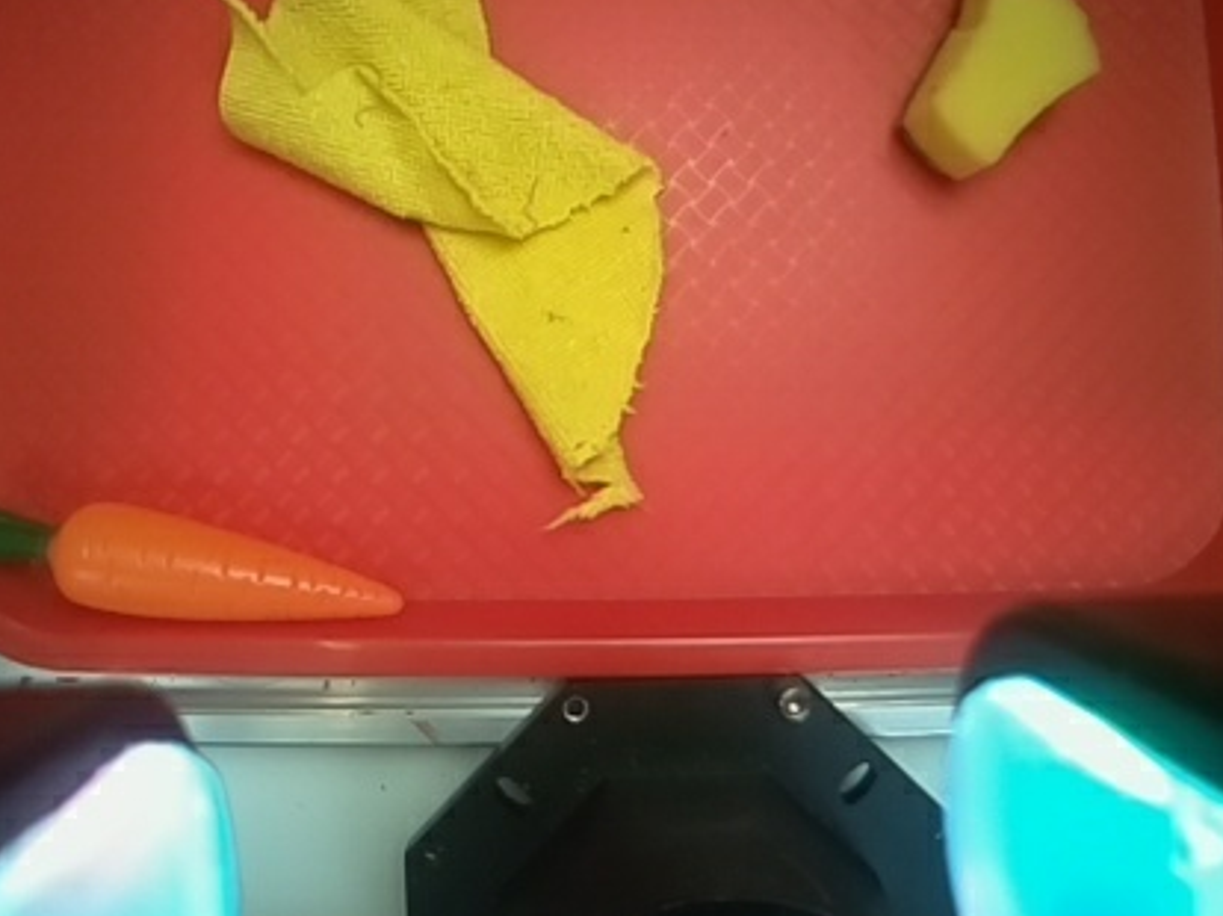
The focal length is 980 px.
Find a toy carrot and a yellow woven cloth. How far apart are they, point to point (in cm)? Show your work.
Toy carrot: at (187, 562), depth ~ 26.4 cm
Yellow woven cloth: at (450, 140), depth ~ 28.0 cm
Gap across the image ~ 13.8 cm
Depth gap = 28.0 - 26.4 = 1.6 cm
Straight-line distance = sqrt(gap across the image**2 + depth gap**2) = sqrt(13.8**2 + 1.6**2) = 13.9 cm
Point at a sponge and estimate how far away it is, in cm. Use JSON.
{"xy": [1002, 66], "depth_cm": 27.9}
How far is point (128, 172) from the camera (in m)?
0.293
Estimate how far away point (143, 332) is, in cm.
28.9
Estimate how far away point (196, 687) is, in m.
0.288
